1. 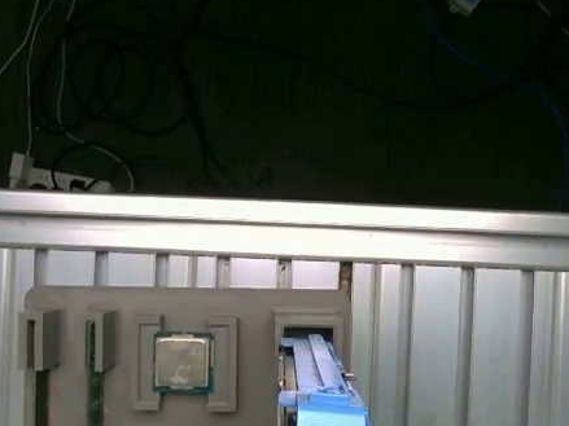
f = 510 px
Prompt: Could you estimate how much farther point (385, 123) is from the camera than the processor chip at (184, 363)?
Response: 88.7 cm

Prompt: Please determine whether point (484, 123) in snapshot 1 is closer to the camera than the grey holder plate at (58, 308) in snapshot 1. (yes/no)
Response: No

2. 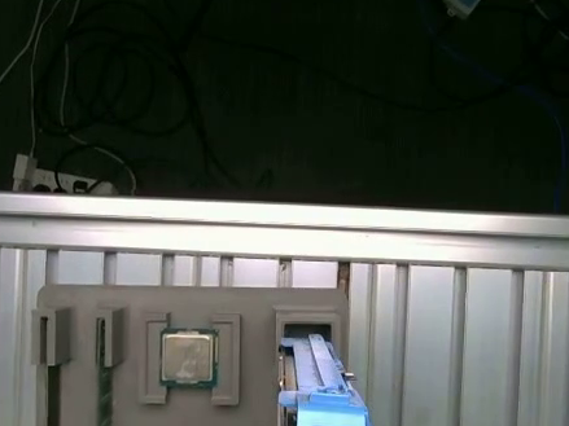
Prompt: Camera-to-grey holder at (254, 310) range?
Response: 33.7 cm

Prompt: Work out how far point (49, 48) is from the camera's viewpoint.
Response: 124.2 cm

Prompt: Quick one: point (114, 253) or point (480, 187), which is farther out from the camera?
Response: Point (480, 187)

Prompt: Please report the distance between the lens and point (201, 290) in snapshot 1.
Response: 32.5 cm

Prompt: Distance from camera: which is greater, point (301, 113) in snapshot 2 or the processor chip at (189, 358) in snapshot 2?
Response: Point (301, 113) in snapshot 2

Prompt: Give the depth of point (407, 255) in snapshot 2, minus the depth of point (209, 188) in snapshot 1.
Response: -83.9 cm

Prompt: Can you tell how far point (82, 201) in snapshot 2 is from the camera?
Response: 35.3 cm

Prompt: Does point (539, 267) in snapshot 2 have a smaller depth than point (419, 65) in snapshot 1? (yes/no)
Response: Yes

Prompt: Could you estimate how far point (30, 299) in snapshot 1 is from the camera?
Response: 32.5 cm

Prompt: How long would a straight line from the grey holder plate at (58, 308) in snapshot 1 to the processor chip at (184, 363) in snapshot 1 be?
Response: 8.9 cm

